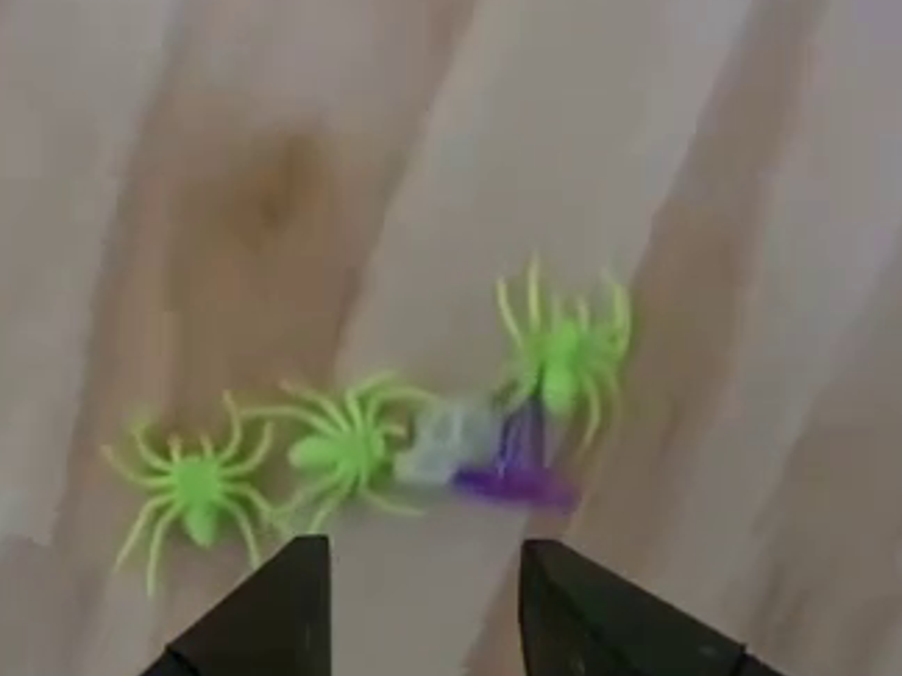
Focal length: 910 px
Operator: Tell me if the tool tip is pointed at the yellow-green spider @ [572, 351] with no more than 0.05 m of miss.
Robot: Yes
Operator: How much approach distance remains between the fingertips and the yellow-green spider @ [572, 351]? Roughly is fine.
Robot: 6 cm
